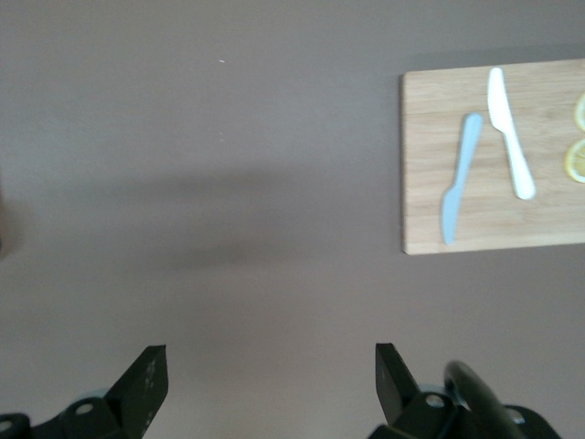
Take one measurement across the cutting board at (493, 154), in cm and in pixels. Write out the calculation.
Actual span ~ 23.7 cm
Endpoints: (491, 67), (496, 249)
Apparent span = sqrt((496 - 491)**2 + (249 - 67)**2) = 182 px
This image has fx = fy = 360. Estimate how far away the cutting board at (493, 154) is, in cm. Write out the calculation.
Depth = focal length * actual span / apparent span = 360 * 23.7 / 182 = 46.9 cm
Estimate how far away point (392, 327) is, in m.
0.520
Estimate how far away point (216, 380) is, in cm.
53.5
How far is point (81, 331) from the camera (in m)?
0.518
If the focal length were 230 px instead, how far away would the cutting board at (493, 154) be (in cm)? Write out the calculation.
Depth = focal length * actual span / apparent span = 230 * 23.7 / 182 = 30.0 cm
